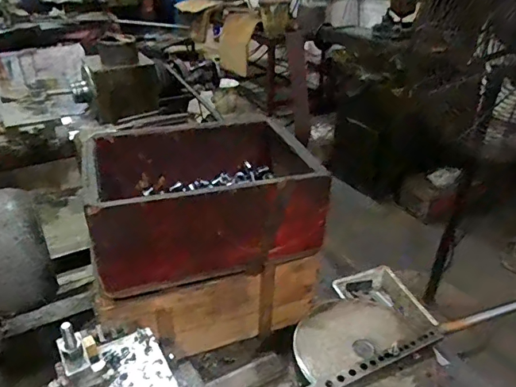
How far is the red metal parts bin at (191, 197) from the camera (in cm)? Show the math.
Edges: (83, 203), (329, 203)
True span ≈ 41.0 cm
Span in pixels = 329 - 83 = 246 px
Focal length ≈ 440 px
Distance = focal length * true span / span in pixels = 440 * 41.0 / 246 = 73.3 cm
